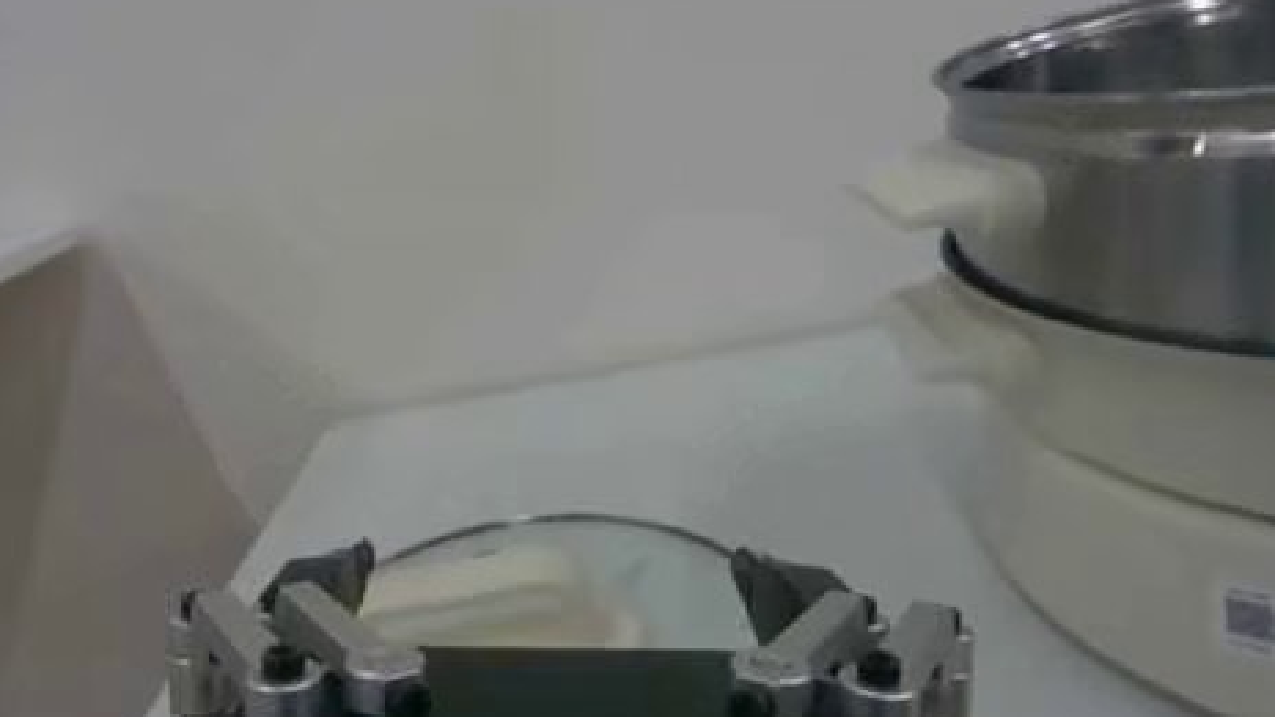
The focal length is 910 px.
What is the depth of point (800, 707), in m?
0.145
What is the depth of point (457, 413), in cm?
72.8
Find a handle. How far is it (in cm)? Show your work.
Pixel: (960, 188)
Edges: (861, 182), (1042, 191)
Size in the image = √((1042 - 861)² + (191 - 182)²) = 181 px
Real size ≈ 6.6 cm
Distance = focal length · real size / size in the image = 910 · 6.6 / 181 = 33.2 cm
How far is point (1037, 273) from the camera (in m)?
0.308
